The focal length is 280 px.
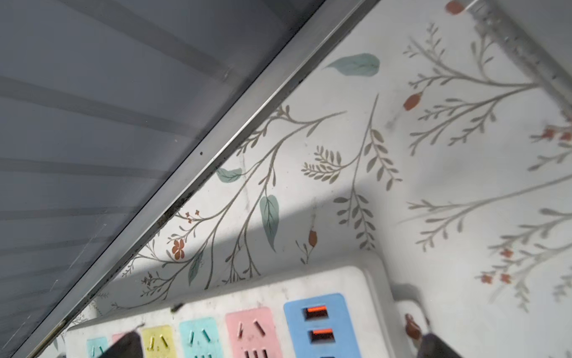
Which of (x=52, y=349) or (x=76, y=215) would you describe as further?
(x=52, y=349)

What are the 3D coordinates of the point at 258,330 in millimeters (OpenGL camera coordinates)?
(-15, -77, -150)

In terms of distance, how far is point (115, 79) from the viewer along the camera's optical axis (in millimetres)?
164

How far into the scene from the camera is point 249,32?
186mm

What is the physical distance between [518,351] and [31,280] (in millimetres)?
418

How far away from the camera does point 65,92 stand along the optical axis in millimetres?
154

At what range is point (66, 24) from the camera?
129 millimetres

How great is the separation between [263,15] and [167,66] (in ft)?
0.219

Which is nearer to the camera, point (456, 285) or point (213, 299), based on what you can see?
point (456, 285)

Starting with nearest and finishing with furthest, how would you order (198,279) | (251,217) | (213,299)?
(213,299) → (251,217) → (198,279)

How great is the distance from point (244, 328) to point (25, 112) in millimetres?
162

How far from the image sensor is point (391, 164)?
0.147m

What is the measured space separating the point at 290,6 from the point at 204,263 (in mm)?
179

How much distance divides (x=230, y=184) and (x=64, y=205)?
0.475ft

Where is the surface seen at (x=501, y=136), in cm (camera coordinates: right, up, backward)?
(9.3, 1.7, -12.4)

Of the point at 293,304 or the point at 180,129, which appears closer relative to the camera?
the point at 293,304

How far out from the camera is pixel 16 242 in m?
0.236

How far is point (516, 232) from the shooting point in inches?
4.73

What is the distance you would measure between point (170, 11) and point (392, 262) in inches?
6.61

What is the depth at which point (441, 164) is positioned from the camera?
0.135 m

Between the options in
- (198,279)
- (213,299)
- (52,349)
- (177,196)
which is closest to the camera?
(213,299)

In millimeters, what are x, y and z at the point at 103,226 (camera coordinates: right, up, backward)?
(-187, -45, -285)

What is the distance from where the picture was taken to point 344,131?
160 mm
